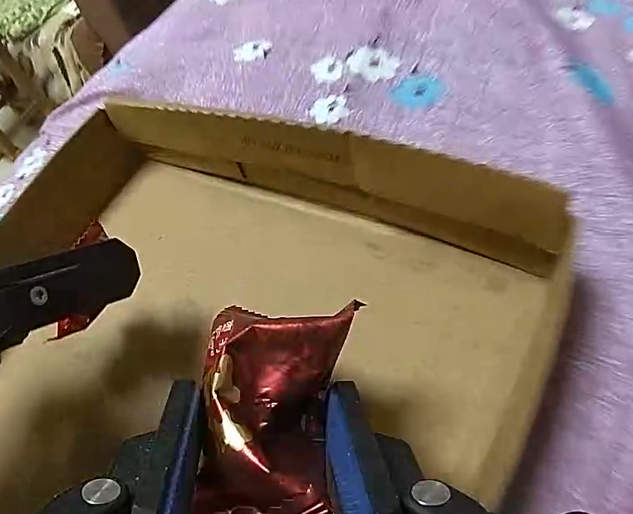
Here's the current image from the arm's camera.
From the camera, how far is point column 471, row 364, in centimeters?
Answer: 15.0 cm.
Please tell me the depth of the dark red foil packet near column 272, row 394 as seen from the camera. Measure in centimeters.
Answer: 11.1 cm.
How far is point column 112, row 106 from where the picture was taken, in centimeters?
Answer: 21.4 cm.
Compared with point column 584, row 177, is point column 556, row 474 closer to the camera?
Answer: Yes.
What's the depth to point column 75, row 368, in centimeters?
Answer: 18.3 cm.
